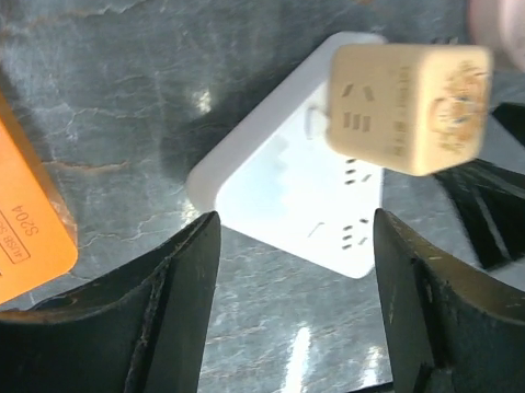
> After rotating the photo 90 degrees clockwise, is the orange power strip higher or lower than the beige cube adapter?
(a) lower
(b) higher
b
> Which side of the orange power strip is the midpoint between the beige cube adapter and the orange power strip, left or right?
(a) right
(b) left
a
